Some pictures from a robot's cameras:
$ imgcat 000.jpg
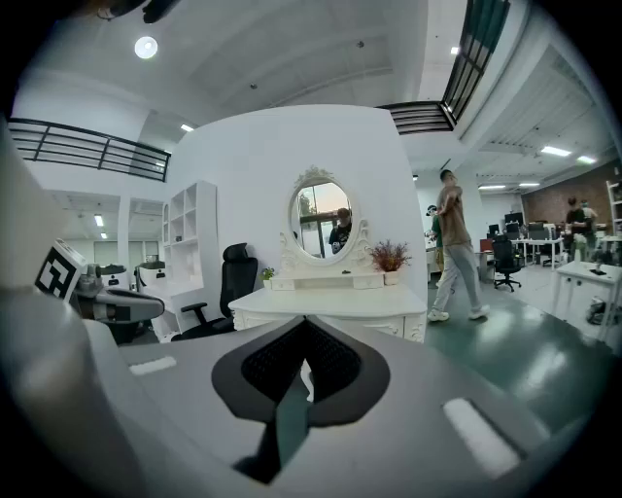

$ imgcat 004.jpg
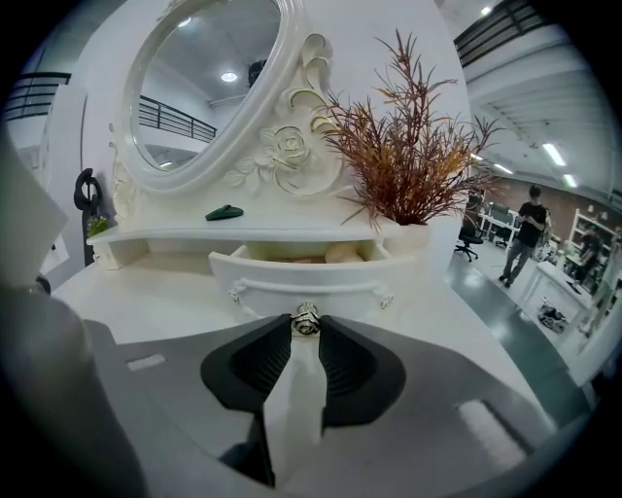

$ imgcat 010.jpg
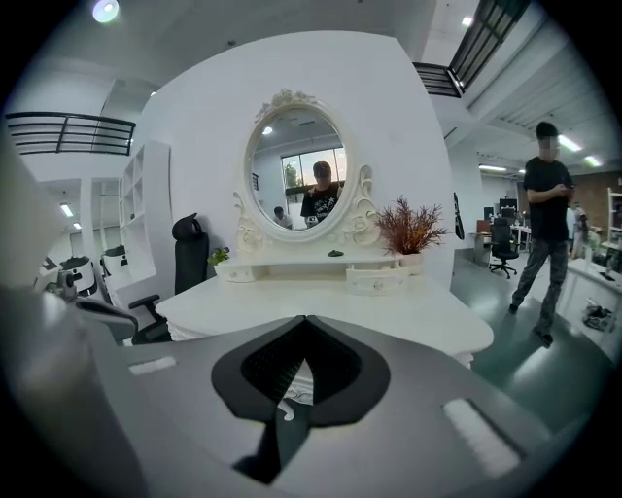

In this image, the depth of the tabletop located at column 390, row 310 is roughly 313 mm.
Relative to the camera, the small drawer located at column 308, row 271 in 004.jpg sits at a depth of 107 mm.
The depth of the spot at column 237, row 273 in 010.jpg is 588 mm.
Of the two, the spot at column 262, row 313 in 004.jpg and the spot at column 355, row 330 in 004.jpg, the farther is the spot at column 262, row 313 in 004.jpg.
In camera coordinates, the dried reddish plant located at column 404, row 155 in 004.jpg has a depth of 138 mm.
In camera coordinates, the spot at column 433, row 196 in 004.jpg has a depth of 153 mm.
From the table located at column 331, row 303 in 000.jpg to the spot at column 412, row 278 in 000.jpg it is 578 mm.
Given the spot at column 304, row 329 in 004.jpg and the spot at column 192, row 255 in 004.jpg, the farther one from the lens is the spot at column 192, row 255 in 004.jpg.
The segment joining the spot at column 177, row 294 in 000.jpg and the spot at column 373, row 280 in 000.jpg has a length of 1555 mm.
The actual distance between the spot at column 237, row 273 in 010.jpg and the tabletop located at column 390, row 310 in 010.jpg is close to 576 mm.
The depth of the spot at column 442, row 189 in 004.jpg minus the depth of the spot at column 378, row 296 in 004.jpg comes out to 25 mm.
